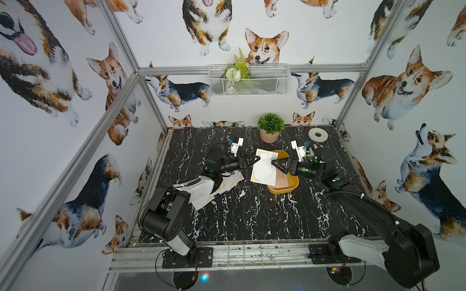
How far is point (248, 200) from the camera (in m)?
0.913
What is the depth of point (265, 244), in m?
0.801
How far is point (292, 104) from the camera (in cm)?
114.4
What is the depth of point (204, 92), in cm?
106.1
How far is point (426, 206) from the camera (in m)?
0.679
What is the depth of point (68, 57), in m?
0.574
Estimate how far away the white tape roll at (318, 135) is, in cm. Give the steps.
Physical size ≈ 13.0 cm
Endpoints: (308, 135), (328, 135)
Size in the image = 328 - 308 = 20 px
Focal length ≈ 180 px
Distance from the camera = focal length · physical size / size in the image = 180 · 13.0 / 20 = 117.0 cm
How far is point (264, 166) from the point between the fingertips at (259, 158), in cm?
3.9
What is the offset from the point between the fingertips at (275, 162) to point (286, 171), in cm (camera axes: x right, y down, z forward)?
2.8, 2.5, -8.9
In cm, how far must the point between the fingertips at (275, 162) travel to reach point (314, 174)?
16.7
